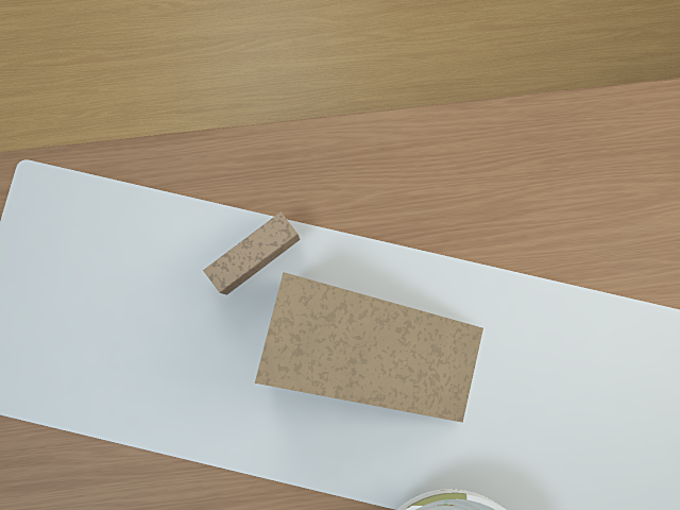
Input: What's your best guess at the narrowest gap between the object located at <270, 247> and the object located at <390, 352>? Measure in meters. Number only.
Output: 0.025
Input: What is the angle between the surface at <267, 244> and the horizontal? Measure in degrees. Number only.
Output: 0
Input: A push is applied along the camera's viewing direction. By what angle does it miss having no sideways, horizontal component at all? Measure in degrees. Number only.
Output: 6
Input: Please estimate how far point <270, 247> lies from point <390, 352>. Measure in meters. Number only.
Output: 0.131
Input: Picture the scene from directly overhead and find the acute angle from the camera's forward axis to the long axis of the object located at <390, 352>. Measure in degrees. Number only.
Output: 78
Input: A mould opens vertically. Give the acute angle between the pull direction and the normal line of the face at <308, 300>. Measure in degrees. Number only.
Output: 28
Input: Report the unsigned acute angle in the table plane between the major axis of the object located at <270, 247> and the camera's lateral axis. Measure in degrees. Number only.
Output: 37
